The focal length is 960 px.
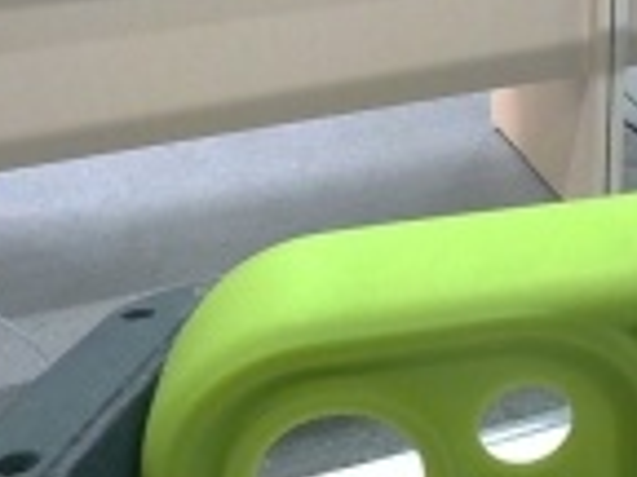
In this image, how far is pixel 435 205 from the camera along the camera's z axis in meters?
1.98

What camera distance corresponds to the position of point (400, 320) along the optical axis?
70 mm

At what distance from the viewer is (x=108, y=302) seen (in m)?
1.82

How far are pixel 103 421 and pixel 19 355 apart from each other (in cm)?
170.1

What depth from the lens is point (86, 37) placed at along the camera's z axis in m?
1.46

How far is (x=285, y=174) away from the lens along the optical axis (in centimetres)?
219.0

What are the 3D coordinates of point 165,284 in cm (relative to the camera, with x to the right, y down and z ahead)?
(-26.6, 8.7, 184.4)

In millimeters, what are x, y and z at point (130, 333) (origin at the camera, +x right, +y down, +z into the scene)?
(-16, 9, 91)

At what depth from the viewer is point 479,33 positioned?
1.55 meters

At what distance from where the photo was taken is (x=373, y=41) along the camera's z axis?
1539 mm

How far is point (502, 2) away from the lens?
1531mm

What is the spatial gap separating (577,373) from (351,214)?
1919 mm

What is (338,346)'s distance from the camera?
7.1 centimetres

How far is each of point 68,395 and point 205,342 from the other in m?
0.01

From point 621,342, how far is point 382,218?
1894mm

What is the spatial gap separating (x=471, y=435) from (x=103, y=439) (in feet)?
0.09

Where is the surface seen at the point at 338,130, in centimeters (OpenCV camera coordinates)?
(5.8, -26.0, 235.7)
